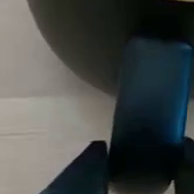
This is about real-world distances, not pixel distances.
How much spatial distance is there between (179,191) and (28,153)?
0.105 meters

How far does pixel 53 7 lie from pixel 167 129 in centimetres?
4.7

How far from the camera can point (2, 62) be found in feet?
0.641

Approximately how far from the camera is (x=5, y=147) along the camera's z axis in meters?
0.185

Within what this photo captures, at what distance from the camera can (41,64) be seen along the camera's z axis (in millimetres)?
194

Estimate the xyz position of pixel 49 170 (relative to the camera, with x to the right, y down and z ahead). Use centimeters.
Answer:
(-2.2, 3.5, 18.2)

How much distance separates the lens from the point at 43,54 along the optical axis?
7.70 inches

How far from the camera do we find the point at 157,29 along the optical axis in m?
0.095

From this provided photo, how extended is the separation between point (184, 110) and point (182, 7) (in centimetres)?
2.5

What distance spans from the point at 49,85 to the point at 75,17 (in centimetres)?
9.1

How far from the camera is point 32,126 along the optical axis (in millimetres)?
187

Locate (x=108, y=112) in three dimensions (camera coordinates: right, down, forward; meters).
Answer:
(0.006, 0.008, 0.188)

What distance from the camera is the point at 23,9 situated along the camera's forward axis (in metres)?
0.201

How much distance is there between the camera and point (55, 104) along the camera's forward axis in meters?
0.189

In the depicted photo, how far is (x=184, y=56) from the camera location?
0.309 ft

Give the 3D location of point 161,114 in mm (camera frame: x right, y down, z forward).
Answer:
(16, 4, 93)

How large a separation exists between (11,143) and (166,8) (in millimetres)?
121

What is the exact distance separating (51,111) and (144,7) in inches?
4.23
